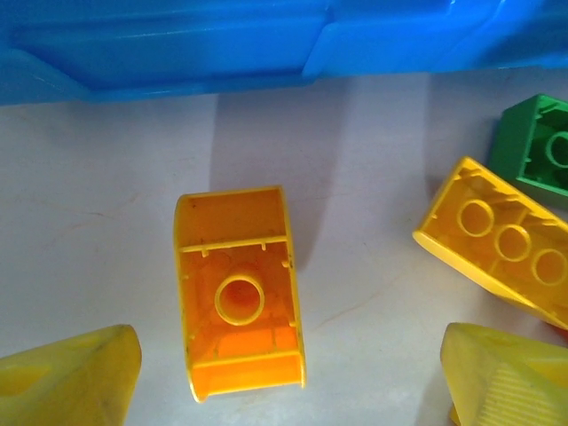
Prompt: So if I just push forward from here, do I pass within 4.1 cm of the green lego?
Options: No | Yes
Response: No

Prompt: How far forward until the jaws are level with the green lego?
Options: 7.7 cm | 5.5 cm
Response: 5.5 cm

